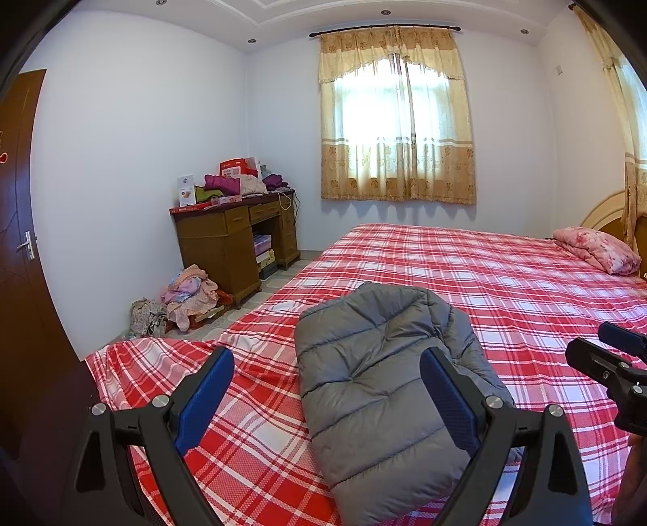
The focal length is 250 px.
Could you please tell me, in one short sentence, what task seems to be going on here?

A grey quilted item on a bed seems to be being folded or handled with grippers.

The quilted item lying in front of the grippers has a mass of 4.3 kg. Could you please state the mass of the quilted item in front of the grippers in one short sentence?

The quilted item has a mass of 4.3 kg.

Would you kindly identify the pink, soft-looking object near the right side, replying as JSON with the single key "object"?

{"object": "pillow"}

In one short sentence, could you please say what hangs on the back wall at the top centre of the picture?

It is a pair of curtains over a window.

Check which of the red plaid bed located at (506, 291) and the grey padded jacket located at (364, 364) is farther from the camera.

red plaid bed

